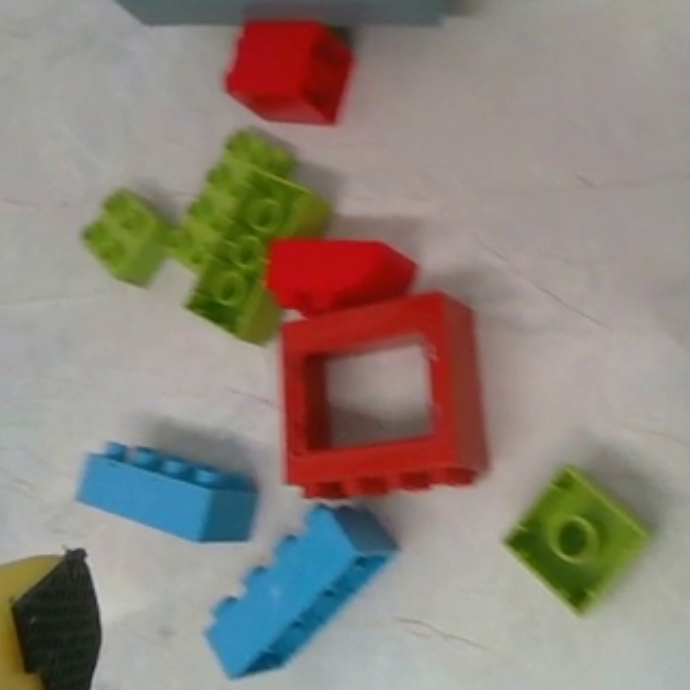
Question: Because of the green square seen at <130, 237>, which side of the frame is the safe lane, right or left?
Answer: right

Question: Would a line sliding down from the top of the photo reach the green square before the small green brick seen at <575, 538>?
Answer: yes

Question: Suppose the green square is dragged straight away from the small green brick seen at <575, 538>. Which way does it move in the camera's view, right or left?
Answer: left

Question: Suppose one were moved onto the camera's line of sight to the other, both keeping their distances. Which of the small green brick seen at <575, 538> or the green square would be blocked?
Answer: the green square

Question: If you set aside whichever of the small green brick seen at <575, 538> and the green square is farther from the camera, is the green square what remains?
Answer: no

